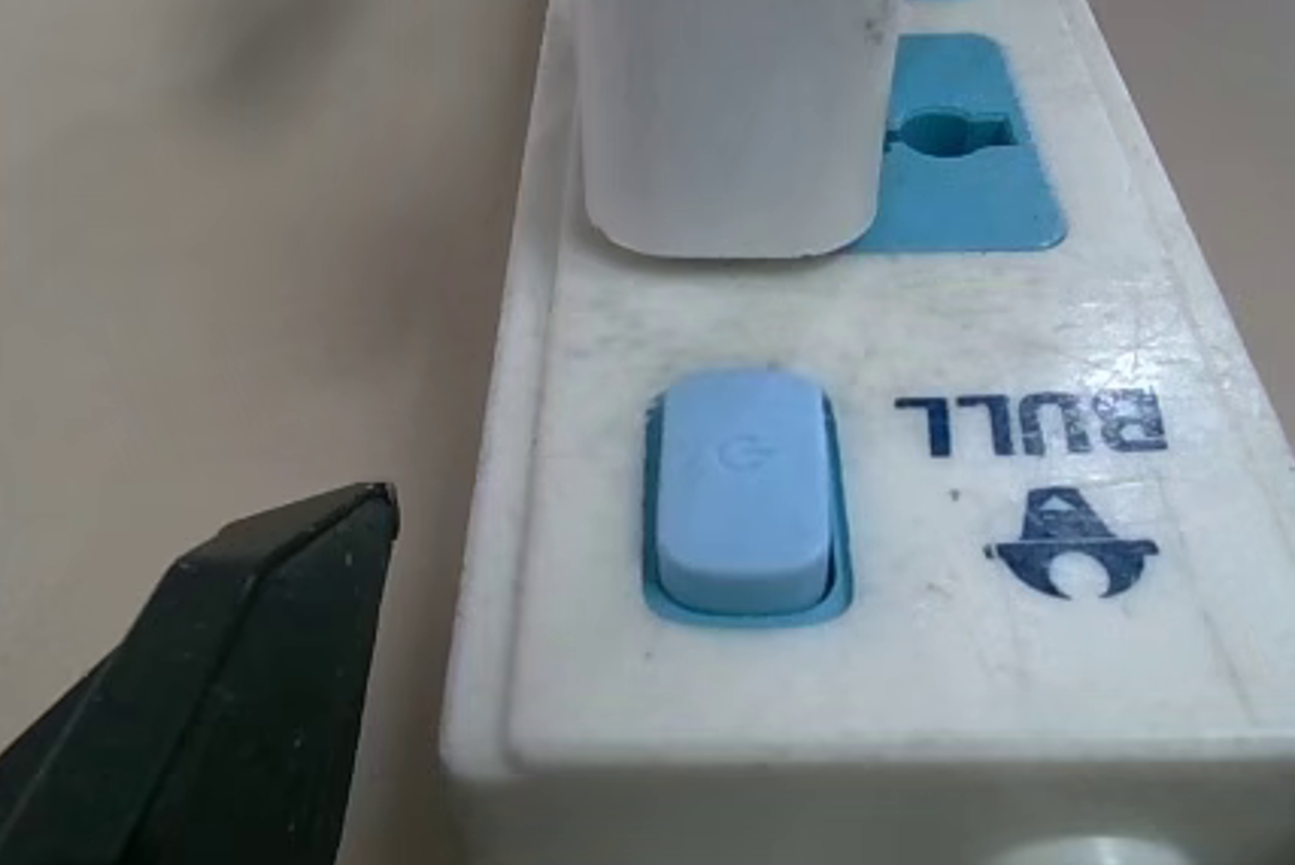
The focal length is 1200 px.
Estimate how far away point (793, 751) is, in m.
0.07
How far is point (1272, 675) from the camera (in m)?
0.07
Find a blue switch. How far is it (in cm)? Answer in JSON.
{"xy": [750, 502], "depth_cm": 7.7}
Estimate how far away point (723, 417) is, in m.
0.08
